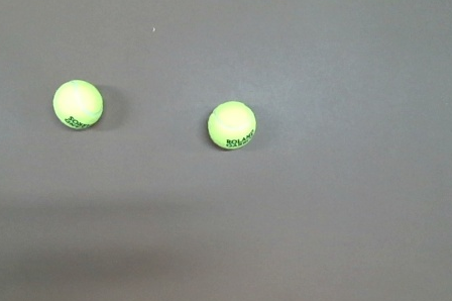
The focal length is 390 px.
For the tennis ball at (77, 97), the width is 6.6cm.
